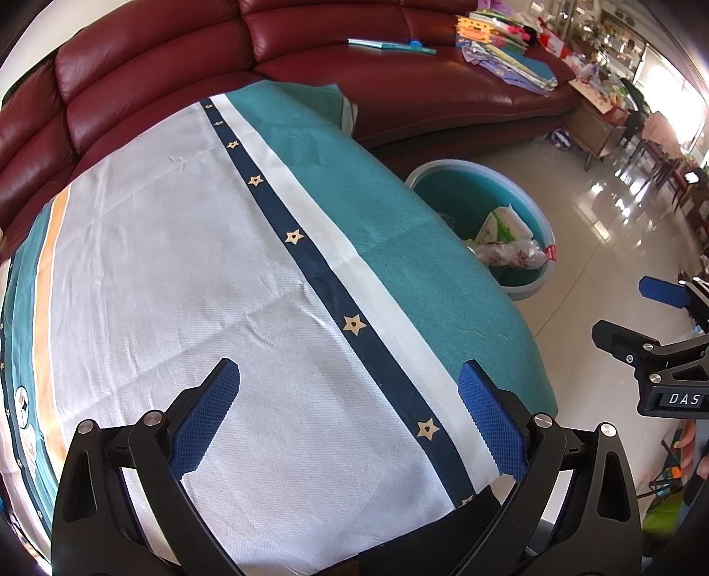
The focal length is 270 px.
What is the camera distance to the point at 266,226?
22.8 cm

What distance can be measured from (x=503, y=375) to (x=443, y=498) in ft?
0.338

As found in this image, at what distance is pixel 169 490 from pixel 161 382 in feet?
0.544

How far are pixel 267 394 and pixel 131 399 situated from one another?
12.3cm

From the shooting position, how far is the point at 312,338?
0.610 ft

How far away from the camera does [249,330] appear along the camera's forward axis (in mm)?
187

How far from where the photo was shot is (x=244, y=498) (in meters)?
0.133

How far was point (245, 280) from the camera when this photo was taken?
20.5 centimetres

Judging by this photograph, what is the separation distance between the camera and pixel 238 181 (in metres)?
0.256

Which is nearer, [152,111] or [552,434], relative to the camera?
[552,434]

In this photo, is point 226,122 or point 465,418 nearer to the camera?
point 465,418

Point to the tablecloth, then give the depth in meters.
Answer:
(177, 275), 0.206 meters

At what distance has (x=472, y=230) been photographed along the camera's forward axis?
43.8 centimetres

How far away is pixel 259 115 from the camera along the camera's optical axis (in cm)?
32.2

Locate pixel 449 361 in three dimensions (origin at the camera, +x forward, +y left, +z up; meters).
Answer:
(0.181, -0.074, -0.052)

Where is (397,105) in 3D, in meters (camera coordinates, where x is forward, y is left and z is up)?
(0.510, -0.115, 0.414)

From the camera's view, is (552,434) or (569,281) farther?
(569,281)

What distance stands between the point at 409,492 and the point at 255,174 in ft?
1.031
